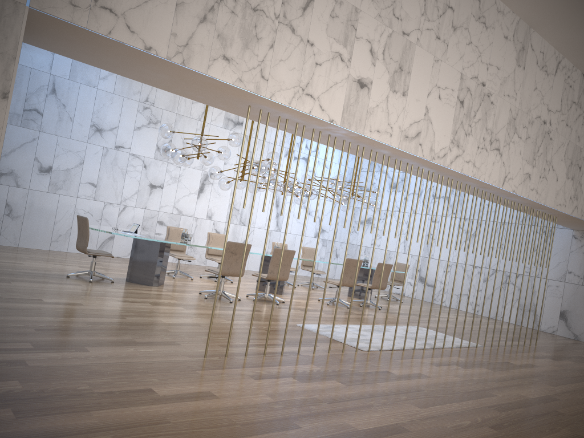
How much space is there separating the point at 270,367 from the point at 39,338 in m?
2.11

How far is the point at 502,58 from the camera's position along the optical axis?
723cm

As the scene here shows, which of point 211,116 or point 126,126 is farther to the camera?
point 211,116

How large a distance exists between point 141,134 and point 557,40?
8.92 metres

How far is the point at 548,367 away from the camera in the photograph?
7446 millimetres

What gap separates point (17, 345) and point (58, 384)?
3.09ft

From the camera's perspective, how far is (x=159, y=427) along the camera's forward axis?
311cm

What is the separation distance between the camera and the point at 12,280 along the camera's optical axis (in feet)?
22.9

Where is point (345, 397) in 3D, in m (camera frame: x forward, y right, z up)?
(4.33, 0.46, -1.53)

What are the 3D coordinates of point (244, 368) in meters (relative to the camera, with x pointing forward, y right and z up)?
(4.68, -0.44, -1.38)

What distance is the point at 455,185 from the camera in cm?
806

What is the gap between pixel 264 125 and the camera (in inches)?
570

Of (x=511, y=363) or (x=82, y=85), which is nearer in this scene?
(x=511, y=363)

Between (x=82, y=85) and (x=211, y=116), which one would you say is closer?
(x=82, y=85)

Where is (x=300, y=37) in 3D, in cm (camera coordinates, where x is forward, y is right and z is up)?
(485, 8, 174)

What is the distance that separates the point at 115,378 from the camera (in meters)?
3.83

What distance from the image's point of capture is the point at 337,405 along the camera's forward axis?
13.4 feet

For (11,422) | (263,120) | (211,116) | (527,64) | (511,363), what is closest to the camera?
(11,422)

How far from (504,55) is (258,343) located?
17.4ft

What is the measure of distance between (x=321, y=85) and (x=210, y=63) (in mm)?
1290

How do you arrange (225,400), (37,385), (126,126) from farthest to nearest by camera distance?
(126,126) → (225,400) → (37,385)

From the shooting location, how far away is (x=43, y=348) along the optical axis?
425 cm

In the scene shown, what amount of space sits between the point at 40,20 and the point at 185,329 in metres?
3.54
